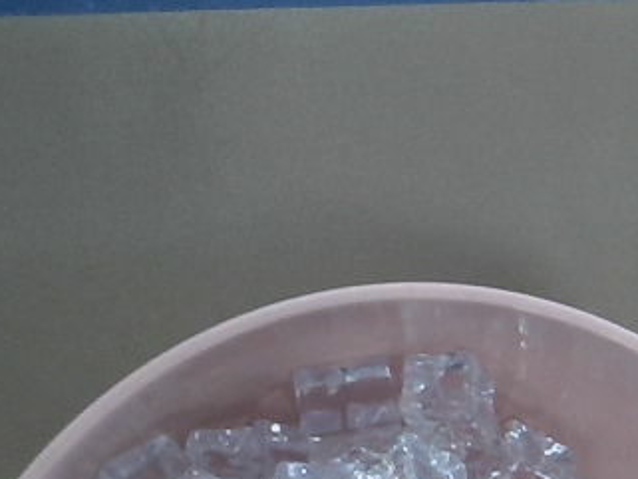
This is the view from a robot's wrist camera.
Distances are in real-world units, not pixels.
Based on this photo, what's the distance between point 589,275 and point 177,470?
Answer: 15.4 centimeters
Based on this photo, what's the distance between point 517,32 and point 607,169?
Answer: 5.4 centimeters
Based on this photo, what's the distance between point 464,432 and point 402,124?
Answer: 11.1 centimeters
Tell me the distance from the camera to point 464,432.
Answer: 23.3 centimeters
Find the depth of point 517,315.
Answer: 19.3 centimeters
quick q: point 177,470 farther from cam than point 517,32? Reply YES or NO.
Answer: NO
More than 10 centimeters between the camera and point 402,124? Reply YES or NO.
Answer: YES
